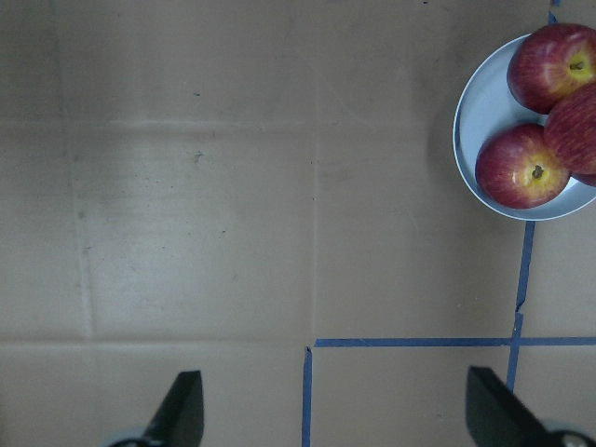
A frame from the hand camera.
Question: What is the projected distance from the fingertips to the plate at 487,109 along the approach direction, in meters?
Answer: 0.284 m

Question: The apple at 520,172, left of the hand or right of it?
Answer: right

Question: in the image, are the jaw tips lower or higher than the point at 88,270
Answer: lower

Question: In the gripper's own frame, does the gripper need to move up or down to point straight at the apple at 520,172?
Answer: up

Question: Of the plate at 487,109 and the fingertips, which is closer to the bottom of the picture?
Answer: the fingertips

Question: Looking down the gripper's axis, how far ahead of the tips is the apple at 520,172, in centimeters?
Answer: 22.7 cm

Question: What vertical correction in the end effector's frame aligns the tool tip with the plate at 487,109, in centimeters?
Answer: up 14.7 cm

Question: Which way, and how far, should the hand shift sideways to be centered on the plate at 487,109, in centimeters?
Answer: right 17.4 cm

